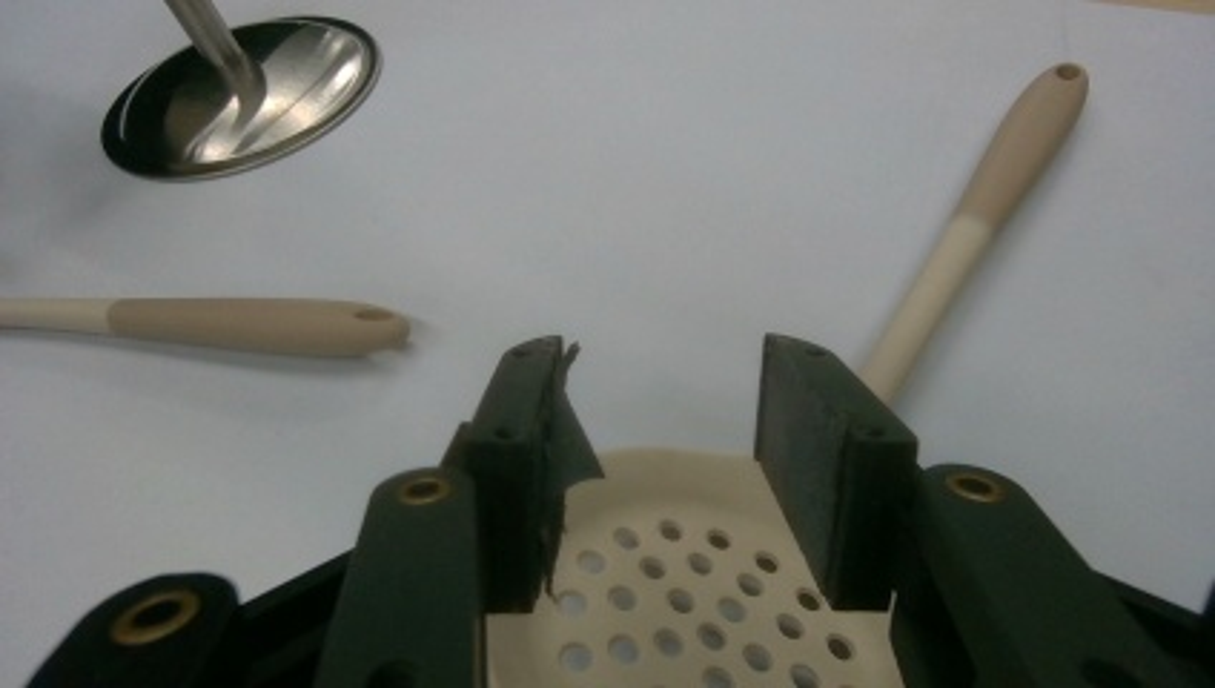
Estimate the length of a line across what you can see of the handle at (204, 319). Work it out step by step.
Real span ~ 1.6 cm
Opposite edges: (204, 299), (204, 345)
Span in pixels = 345 - 299 = 46 px
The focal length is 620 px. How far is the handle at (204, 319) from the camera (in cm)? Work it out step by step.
Distance from the camera = focal length * real span / span in pixels = 620 * 1.6 / 46 = 21.6 cm
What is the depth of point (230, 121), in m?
0.306
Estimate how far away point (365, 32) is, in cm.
35.0
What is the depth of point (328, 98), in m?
0.315
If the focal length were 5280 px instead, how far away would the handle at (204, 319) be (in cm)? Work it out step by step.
Distance from the camera = focal length * real span / span in pixels = 5280 * 1.6 / 46 = 183.7 cm
